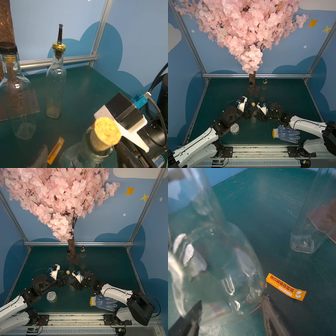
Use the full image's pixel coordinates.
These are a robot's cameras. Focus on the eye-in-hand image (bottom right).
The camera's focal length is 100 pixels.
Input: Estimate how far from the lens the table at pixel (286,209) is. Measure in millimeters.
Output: 378 mm
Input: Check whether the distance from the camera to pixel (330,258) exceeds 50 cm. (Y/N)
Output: N
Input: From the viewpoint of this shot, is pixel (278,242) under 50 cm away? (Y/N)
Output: Y
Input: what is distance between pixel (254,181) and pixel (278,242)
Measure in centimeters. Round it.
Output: 38 cm
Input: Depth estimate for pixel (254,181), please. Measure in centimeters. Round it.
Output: 50 cm
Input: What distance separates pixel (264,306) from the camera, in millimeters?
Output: 100 mm
